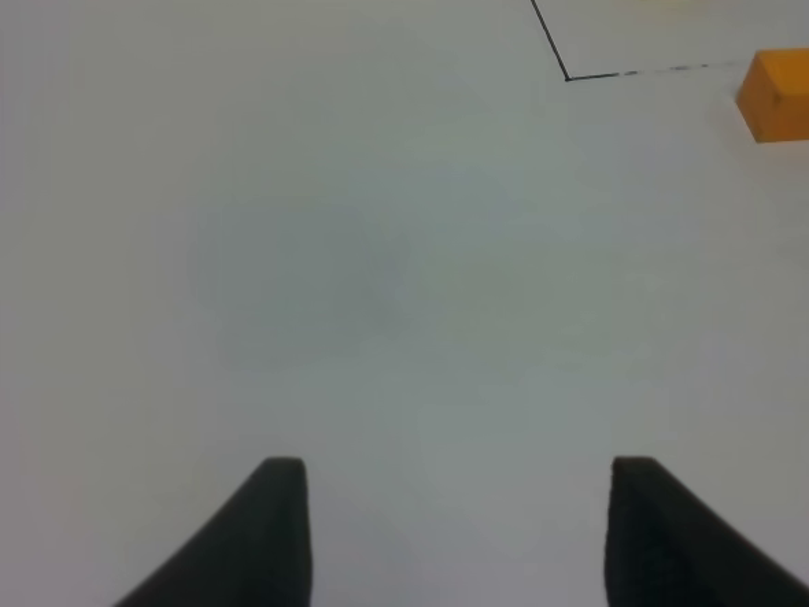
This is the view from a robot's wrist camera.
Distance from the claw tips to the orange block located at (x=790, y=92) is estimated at 444 millimeters.
